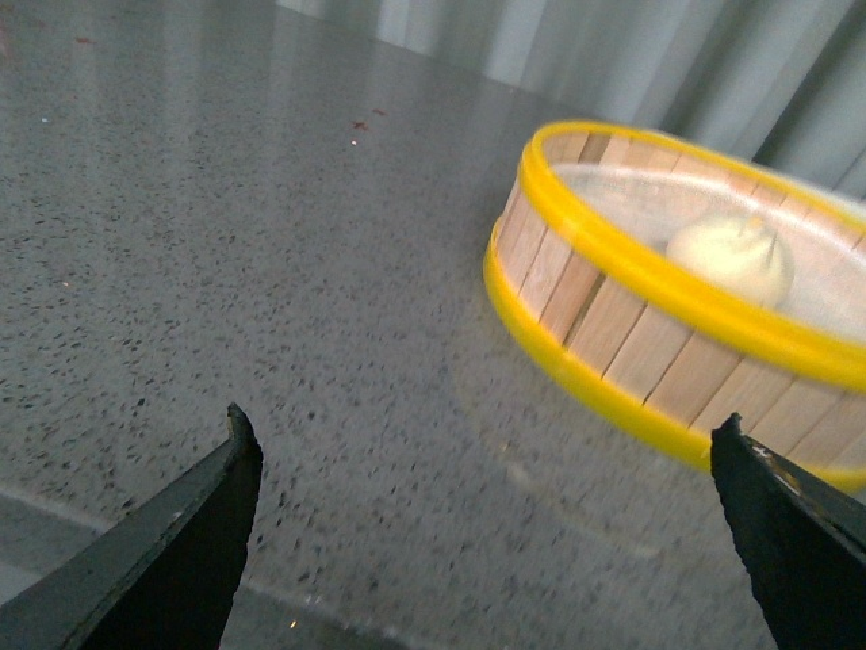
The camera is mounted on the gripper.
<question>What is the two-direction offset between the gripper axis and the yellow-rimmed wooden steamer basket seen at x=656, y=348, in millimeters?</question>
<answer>72 mm to the right, 32 mm down.</answer>
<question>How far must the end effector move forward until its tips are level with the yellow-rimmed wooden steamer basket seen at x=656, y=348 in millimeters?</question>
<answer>86 mm.</answer>
